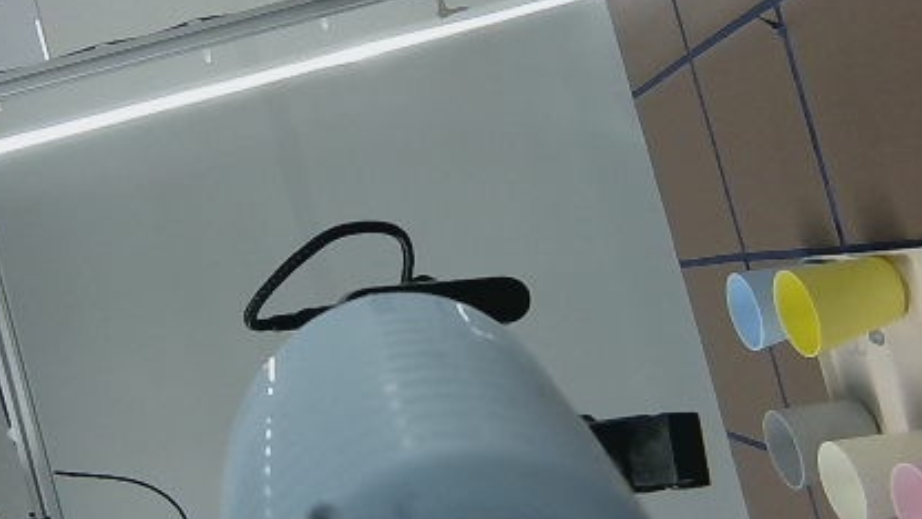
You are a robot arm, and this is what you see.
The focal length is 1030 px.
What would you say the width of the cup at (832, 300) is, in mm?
65
